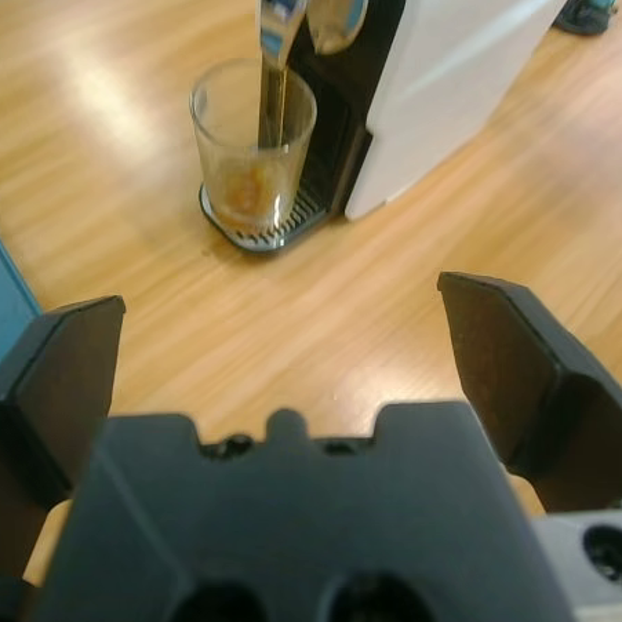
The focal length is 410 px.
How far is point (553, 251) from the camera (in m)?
0.354
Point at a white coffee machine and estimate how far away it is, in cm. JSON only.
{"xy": [408, 55], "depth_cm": 19.7}
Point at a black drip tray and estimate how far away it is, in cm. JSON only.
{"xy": [311, 211], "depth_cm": 31.4}
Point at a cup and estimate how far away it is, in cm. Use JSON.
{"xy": [253, 111], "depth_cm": 28.4}
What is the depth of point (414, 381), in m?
0.300
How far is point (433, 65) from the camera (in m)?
0.220
